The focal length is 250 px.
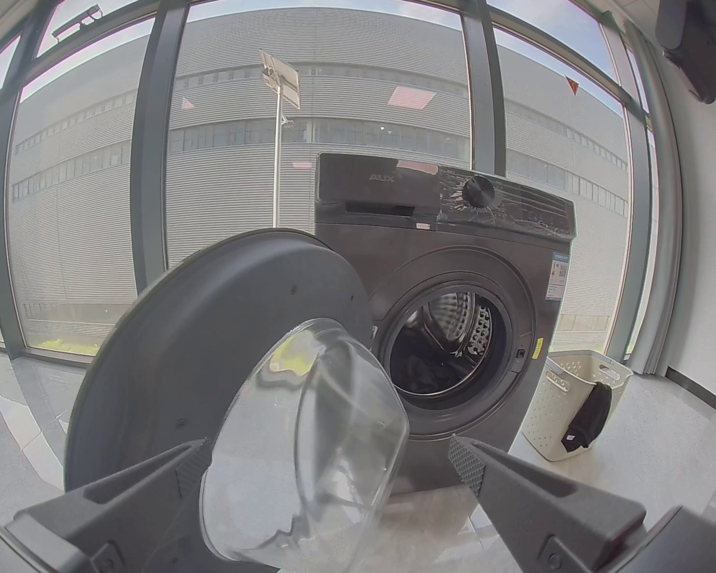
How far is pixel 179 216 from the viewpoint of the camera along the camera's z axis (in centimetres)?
95.7

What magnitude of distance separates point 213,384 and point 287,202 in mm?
996

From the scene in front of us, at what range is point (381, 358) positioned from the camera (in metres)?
0.50

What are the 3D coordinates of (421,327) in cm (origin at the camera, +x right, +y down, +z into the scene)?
(20.0, 12.6, 78.8)

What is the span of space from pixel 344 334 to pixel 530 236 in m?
0.46

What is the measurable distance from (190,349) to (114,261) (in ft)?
3.98

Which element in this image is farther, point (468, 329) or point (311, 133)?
point (311, 133)

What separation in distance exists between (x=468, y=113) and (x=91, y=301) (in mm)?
2022

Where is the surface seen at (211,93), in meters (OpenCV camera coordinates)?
(-0.622, -0.899, 0.880)

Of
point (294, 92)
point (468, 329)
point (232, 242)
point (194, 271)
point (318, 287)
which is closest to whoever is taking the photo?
point (194, 271)

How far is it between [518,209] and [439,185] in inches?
7.21

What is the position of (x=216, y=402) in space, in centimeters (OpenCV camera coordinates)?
(-9.0, 7.4, 13.7)

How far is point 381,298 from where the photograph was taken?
474 millimetres

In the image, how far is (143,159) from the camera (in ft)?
2.52

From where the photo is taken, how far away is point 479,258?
48.6 cm

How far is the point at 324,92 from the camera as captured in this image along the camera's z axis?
0.95 m

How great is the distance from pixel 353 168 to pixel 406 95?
91.4 centimetres

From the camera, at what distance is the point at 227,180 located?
0.97 meters

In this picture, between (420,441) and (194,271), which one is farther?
(420,441)

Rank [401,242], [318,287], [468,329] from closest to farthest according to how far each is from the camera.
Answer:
[318,287]
[401,242]
[468,329]

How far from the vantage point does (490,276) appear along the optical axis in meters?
0.50

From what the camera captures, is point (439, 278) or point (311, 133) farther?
point (311, 133)

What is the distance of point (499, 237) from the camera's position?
478 mm
